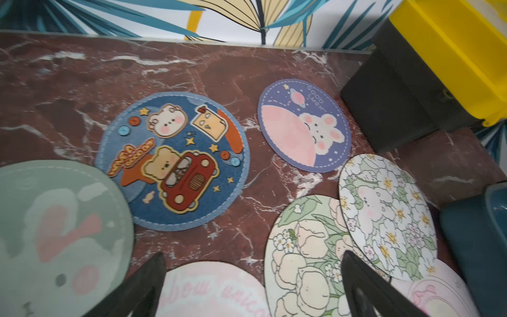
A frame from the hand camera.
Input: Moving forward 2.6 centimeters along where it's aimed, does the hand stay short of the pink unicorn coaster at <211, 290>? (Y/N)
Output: Y.
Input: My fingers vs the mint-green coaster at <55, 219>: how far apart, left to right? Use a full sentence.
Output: The lateral offset of the mint-green coaster at <55, 219> from the gripper fingertips is 19.3 centimeters left.
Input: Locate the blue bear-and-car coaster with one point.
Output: <173, 164>
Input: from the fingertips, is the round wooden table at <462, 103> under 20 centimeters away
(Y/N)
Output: I don't see any round wooden table in this image.
